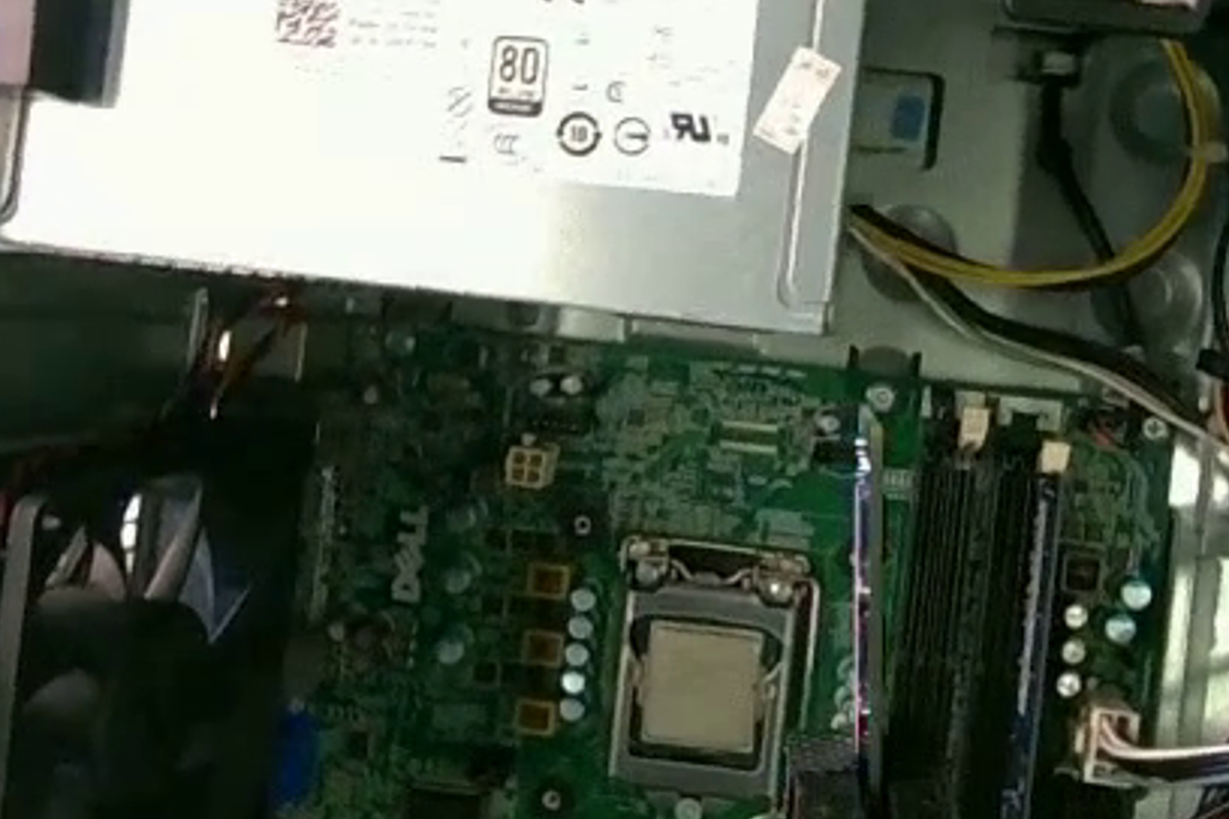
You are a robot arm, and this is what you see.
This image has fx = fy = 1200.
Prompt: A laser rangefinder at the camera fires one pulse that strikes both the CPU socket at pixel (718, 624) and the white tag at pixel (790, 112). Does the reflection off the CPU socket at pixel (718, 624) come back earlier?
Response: no

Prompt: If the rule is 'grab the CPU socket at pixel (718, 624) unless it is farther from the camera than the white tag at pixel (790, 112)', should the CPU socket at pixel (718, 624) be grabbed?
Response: no

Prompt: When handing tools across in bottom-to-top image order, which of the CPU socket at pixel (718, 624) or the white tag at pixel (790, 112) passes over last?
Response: the white tag

